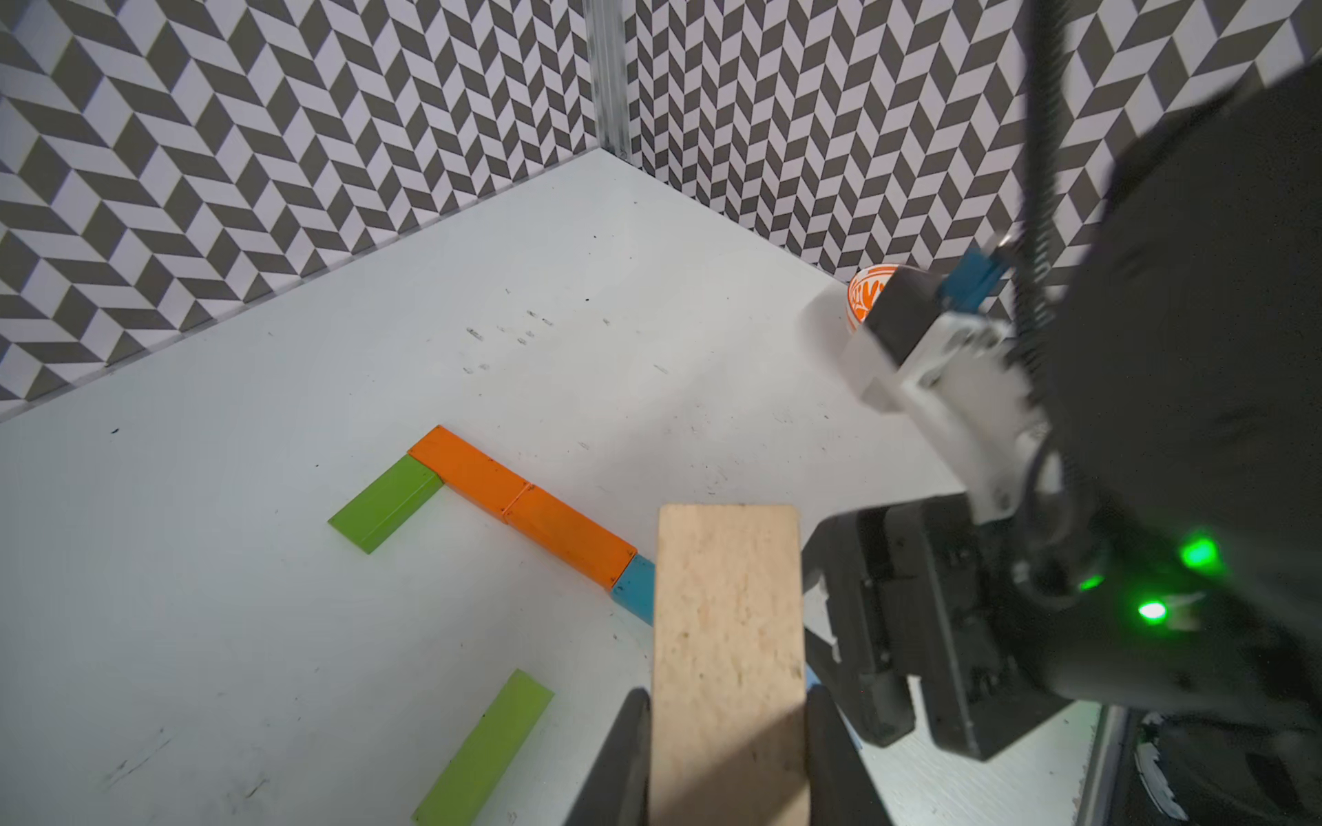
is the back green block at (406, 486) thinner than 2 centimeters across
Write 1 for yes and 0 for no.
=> 0
